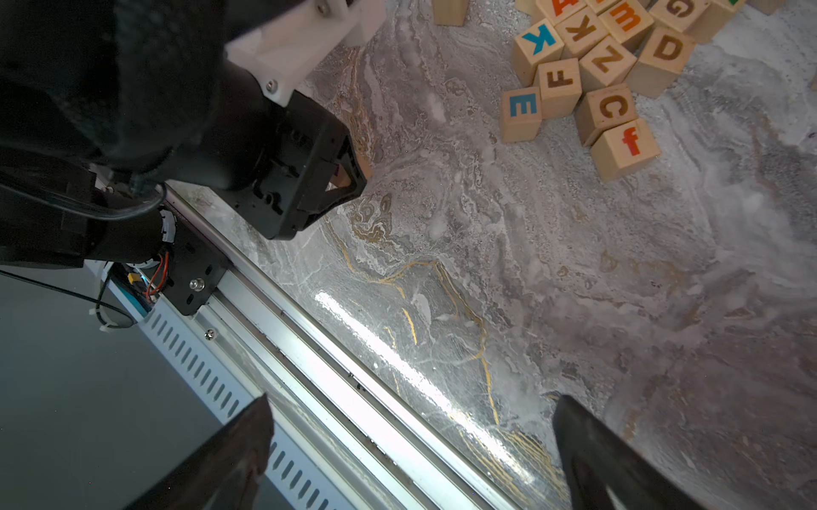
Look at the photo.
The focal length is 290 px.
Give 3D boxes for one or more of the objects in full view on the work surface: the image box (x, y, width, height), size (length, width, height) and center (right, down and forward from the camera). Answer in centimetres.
wooden letter block: [591, 119, 70, 62]; [3.2, 3.2, 3.0]; [16.7, -7.4, 22.5] cm
wooden letter block: [574, 84, 64, 63]; [3.2, 3.0, 3.1]; [15.7, -10.3, 23.1] cm
wooden letter block: [534, 59, 49, 61]; [3.2, 3.1, 3.1]; [12.3, -12.8, 24.2] cm
wooden letter block: [500, 87, 42, 56]; [3.1, 3.0, 3.0]; [9.5, -11.0, 24.6] cm

